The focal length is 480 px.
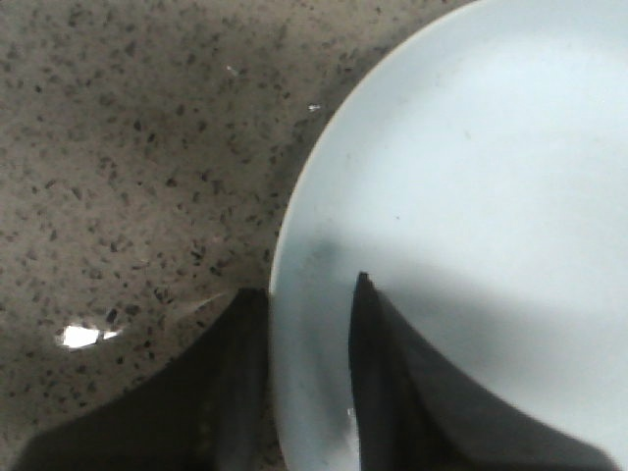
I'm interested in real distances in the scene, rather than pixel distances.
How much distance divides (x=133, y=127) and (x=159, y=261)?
38 millimetres

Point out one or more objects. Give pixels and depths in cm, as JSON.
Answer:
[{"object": "plate", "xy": [471, 195], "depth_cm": 14.4}]

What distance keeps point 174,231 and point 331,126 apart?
0.172 feet

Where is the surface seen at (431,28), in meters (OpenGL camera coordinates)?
(0.032, 0.052, -0.135)

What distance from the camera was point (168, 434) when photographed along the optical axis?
0.201 feet

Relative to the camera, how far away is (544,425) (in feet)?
0.232

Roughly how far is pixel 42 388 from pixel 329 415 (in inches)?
2.94

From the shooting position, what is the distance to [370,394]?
10.6 cm

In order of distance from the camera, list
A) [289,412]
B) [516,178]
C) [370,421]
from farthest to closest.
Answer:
[516,178], [289,412], [370,421]

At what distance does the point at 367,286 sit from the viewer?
0.129 meters

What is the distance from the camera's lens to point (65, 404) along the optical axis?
0.125m

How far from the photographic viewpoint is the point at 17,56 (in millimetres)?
130

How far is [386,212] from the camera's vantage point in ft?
0.458

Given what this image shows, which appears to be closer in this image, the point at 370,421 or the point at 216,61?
the point at 370,421

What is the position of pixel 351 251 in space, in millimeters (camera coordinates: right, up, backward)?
(11, -11, -137)

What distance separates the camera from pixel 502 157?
14.7cm

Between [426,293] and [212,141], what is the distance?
0.075m
